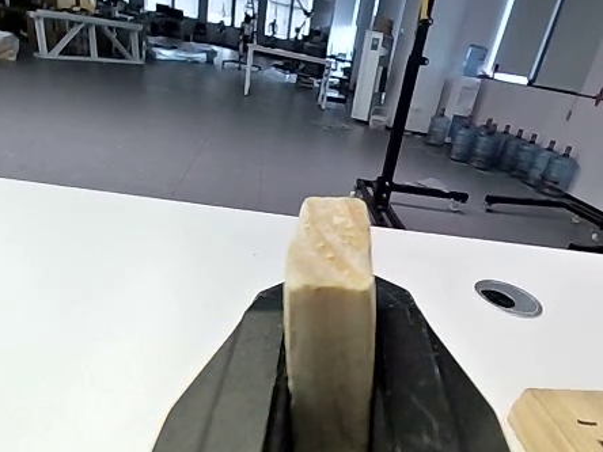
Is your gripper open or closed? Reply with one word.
Closed
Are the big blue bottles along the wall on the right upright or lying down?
The blue bottles are standing upright.
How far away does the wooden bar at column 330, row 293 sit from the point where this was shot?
approx. 0.059 m
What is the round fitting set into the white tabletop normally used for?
Passing cables through the table
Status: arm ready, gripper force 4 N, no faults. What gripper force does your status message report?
4 N
